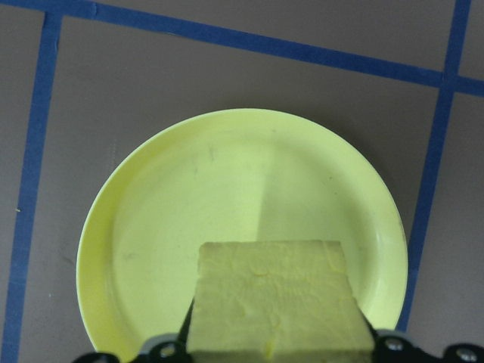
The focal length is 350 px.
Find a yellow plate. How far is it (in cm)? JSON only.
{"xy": [247, 174], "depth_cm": 20.6}
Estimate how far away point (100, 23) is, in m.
0.197
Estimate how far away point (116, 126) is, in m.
0.202
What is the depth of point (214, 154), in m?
0.203
